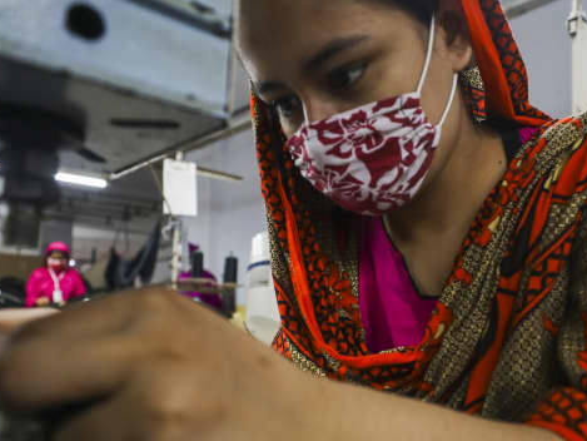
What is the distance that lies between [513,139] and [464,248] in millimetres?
219

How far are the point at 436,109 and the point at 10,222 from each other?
0.60 metres

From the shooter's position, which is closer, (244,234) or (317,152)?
(317,152)

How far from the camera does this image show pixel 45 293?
14.4 feet

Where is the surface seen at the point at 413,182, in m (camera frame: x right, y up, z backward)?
(0.17, 0.05, -0.80)

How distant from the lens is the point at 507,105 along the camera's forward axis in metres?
0.88

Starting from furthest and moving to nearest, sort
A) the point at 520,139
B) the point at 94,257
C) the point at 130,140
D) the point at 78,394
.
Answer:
the point at 94,257, the point at 520,139, the point at 130,140, the point at 78,394

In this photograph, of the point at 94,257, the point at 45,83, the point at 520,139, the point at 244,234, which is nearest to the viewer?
the point at 45,83

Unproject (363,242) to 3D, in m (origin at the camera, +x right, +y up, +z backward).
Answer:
(0.12, -0.04, -1.01)

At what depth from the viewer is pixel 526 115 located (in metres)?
0.91

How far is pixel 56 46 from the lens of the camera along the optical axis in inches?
12.0

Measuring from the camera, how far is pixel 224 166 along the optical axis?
880cm

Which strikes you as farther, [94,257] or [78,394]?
[94,257]

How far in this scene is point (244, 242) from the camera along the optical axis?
28.4 feet

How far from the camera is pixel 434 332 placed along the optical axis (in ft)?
2.46

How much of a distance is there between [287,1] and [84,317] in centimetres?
48

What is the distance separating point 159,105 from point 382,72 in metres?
0.44

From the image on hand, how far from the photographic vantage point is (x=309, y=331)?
910mm

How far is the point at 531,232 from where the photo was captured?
2.23ft

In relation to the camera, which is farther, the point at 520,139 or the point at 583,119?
the point at 520,139

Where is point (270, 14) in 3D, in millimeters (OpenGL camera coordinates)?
(-25, 236, -664)

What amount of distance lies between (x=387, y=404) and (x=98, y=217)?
12.3 metres

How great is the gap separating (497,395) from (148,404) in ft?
1.64
